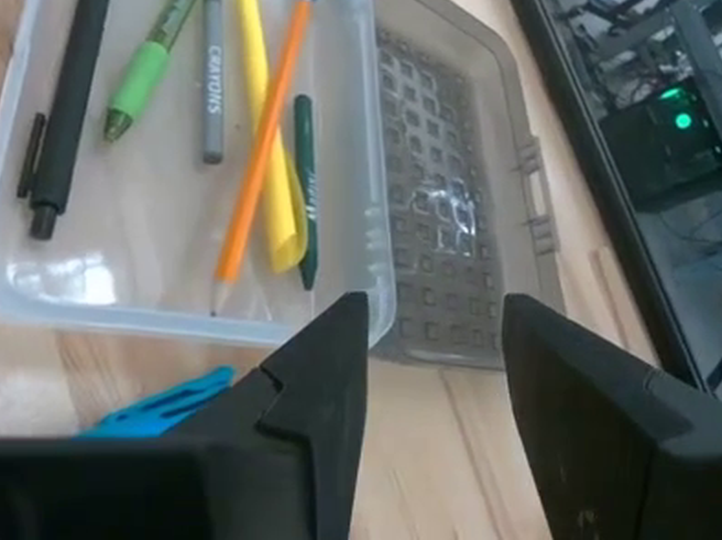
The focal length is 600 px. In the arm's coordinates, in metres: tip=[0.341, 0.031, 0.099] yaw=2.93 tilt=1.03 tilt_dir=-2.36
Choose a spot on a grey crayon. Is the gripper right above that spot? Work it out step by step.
Grey crayon: at (215, 8)
Going straight down, the gripper lands at: (164, 388)
Offset right in the image ≈ -0.005 m (as if seen from straight overhead; perspective puts the point's pixel right of the landing spot)
Offset up in the image ≈ 0.154 m
Image right, in the arm's axes = (cos(yaw), sin(yaw)) = (cos(2.93), sin(2.93)) = (-0.978, 0.210)
Image up, in the arm's axes = (-sin(yaw), cos(yaw)) = (-0.210, -0.978)
Move = offset right × image right + offset up × image up = -0.005 × (-0.978, 0.210) + 0.154 × (-0.210, -0.978) = (-0.027, -0.152) m
Goal = tip + move = (0.341, 0.031) + (-0.027, -0.152) = (0.314, -0.121) m
Distance to move = √((-0.027)² + (-0.152)²) = 0.154 m
Lined up (within 0.02 m)? 0.154 ≥ 0.02, so no
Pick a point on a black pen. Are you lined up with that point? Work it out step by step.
Black pen: at (52, 154)
Going straight down, the gripper lands at: (164, 388)
Offset right in the image ≈ -0.049 m
Offset up in the image ≈ 0.064 m
Image right, in the arm's axes = (cos(yaw), sin(yaw)) = (cos(2.93), sin(2.93)) = (-0.978, 0.210)
Image up, in the arm's axes = (-sin(yaw), cos(yaw)) = (-0.210, -0.978)
Move = offset right × image right + offset up × image up = -0.049 × (-0.978, 0.210) + 0.064 × (-0.210, -0.978) = (0.034, -0.073) m
Goal = tip + move = (0.341, 0.031) + (0.034, -0.073) = (0.375, -0.042) m
Distance to move = √(0.034² + (-0.073)²) = 0.081 m
Lined up (within 0.02 m)? 0.081 ≥ 0.02, so no
